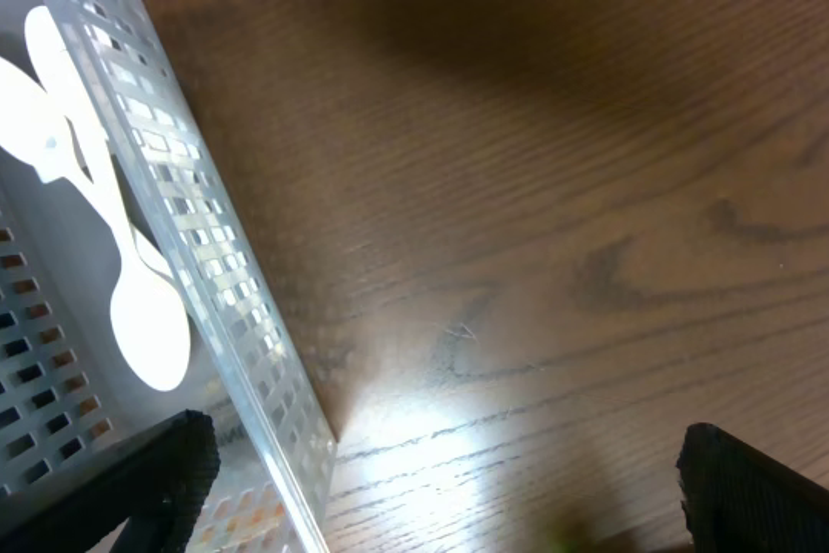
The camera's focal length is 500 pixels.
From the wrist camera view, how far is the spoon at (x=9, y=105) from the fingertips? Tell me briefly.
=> 27.2 cm, roughly.
